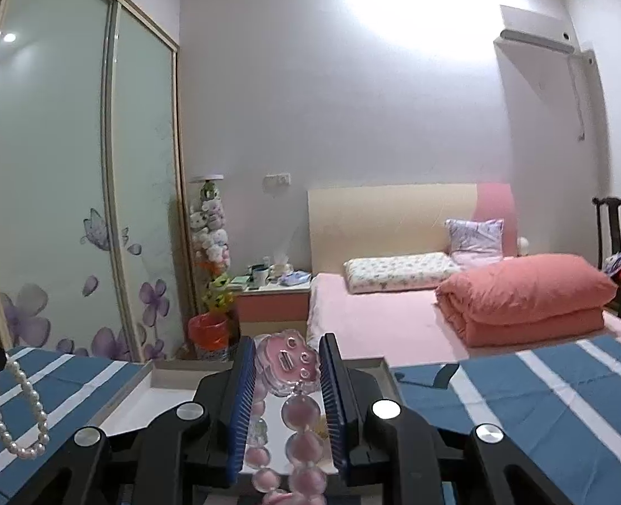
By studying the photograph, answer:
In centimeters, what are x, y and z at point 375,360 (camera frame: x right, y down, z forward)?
(8.5, 13.9, 42.5)

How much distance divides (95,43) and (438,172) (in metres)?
2.21

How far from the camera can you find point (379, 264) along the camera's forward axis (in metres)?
2.00

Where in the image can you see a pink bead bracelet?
(294,432)

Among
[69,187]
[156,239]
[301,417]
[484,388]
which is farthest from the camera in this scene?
[156,239]

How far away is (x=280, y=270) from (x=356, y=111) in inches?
46.48

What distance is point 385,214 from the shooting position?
2187mm

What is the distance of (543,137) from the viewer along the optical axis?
2108 mm

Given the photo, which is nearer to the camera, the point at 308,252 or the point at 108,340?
the point at 108,340

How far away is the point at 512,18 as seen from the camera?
1.83m

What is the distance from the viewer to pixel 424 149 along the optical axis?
2.19 metres

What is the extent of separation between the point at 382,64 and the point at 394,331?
71.84 inches

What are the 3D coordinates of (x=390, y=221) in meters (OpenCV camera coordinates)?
(0.523, -0.199, 2.190)

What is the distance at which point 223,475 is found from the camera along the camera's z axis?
0.06 metres

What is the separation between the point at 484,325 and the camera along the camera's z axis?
1076 mm

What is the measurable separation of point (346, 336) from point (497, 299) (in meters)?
0.59

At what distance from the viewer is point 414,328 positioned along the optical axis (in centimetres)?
133.0
